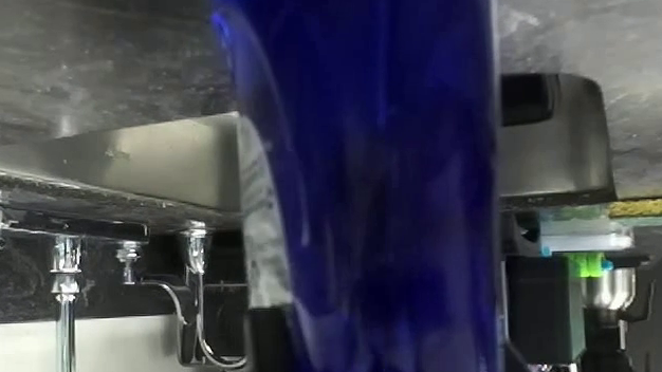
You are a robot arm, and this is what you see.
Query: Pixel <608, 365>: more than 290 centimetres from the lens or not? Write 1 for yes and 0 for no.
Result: 0
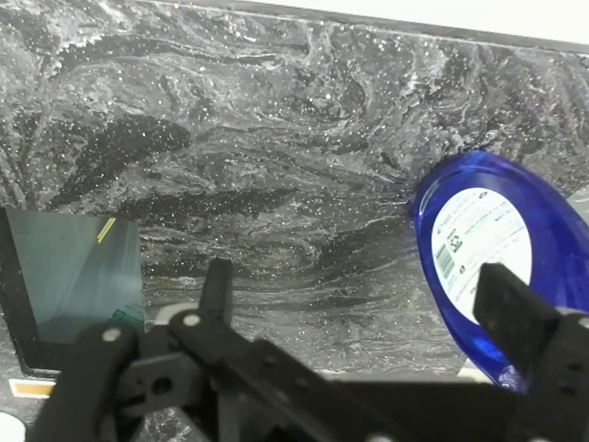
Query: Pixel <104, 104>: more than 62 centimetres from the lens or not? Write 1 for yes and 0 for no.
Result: 0
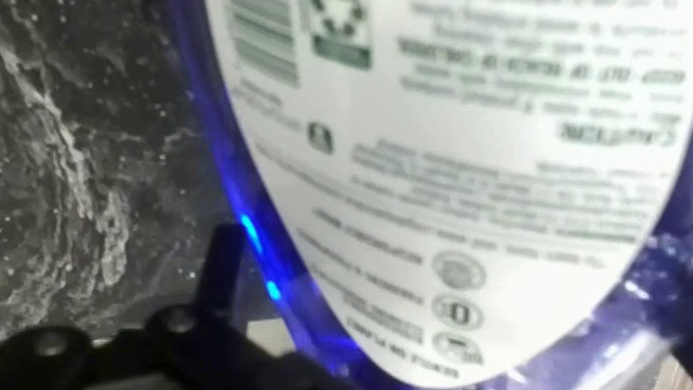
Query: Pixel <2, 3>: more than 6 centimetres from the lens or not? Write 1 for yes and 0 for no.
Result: 1
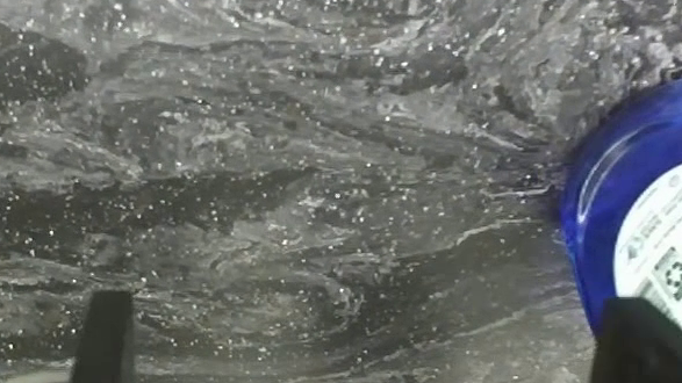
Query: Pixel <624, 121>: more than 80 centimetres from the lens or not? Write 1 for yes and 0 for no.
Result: 0
